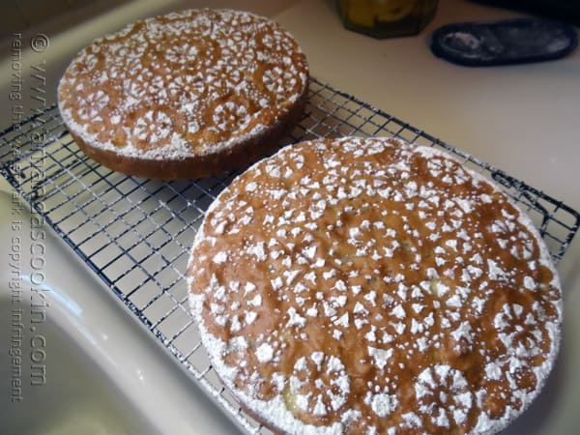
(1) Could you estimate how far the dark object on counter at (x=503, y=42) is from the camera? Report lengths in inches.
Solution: Roughly 31.4 inches from the viewpoint.
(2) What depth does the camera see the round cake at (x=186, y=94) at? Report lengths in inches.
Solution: Depth: 25.2 inches.
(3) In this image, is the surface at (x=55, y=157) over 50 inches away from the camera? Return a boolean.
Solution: false
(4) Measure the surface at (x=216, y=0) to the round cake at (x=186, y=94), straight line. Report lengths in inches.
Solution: My estimate is 7.7 inches.
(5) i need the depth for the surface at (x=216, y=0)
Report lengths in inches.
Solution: Maybe 31.1 inches.
